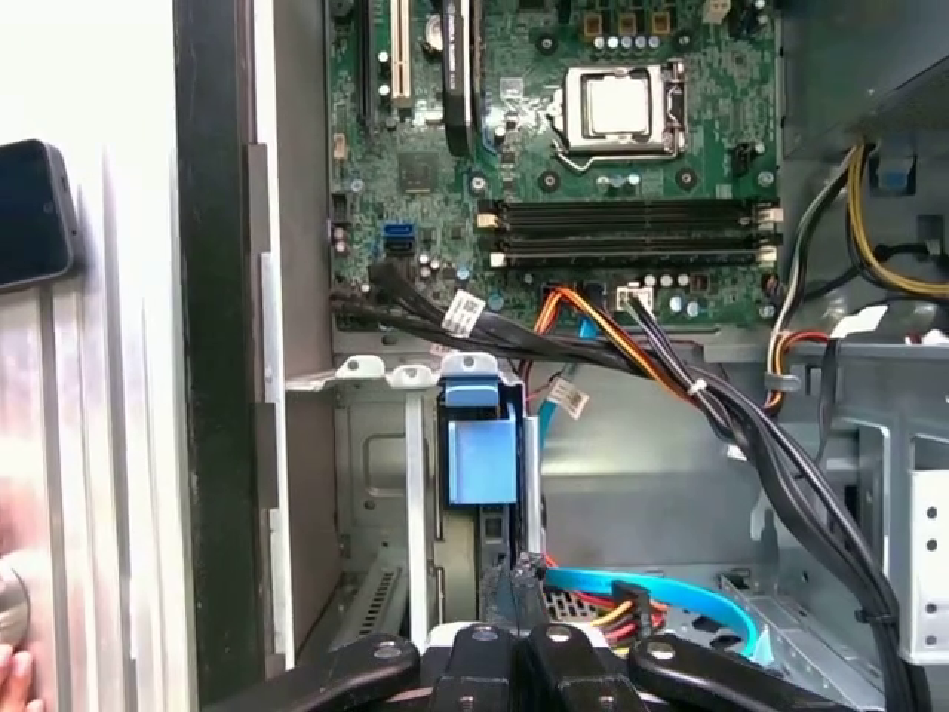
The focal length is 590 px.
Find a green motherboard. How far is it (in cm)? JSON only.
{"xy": [396, 174], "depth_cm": 32.2}
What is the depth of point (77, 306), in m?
0.34
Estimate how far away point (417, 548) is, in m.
0.19
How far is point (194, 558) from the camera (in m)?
0.17
